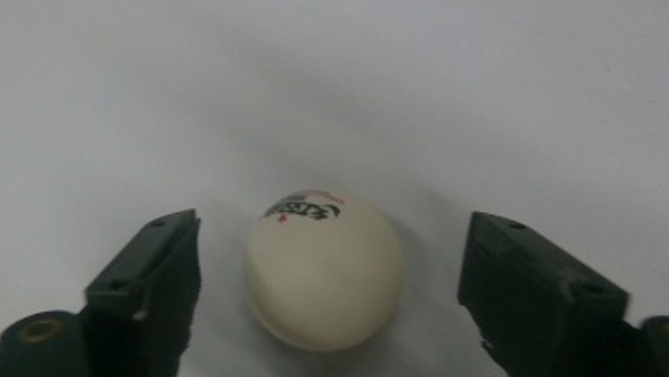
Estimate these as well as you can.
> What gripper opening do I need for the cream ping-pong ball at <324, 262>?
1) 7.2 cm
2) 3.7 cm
2
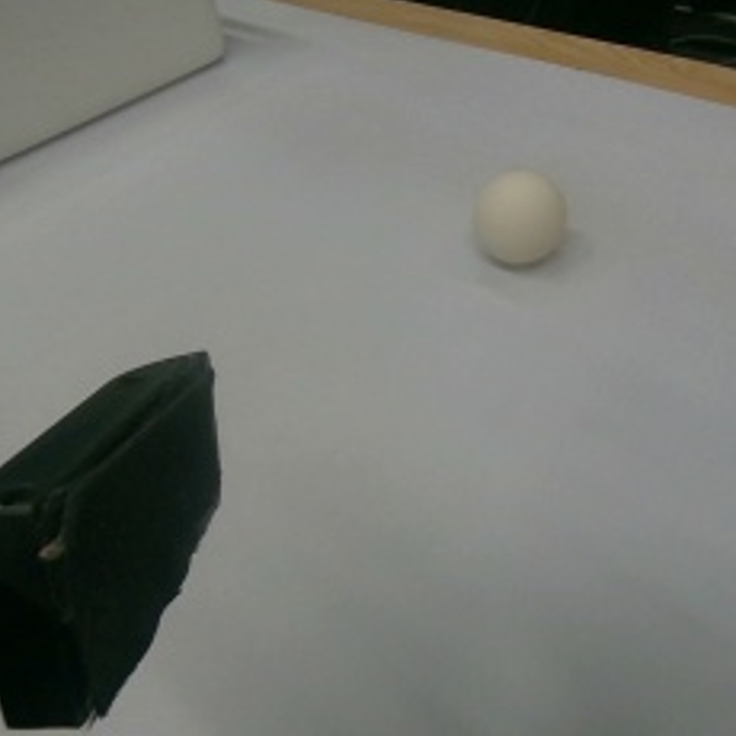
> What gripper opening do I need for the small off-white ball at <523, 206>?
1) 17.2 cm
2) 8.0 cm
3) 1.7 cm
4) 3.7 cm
4
